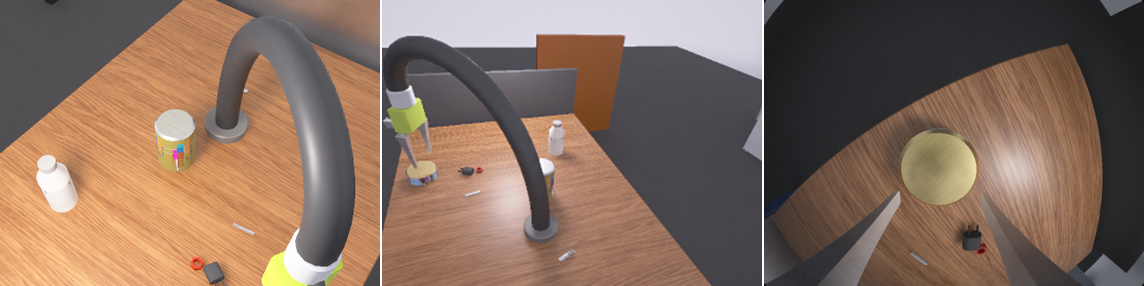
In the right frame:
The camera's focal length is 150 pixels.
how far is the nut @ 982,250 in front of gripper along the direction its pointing I'd say 0.068m.
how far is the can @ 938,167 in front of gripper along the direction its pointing I'd say 0.031m.
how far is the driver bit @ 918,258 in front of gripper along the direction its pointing I'd say 0.063m.
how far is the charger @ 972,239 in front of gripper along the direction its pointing I'd say 0.051m.
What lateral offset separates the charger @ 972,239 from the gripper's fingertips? 0.039m to the right, approximately.
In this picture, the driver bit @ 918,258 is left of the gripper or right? left
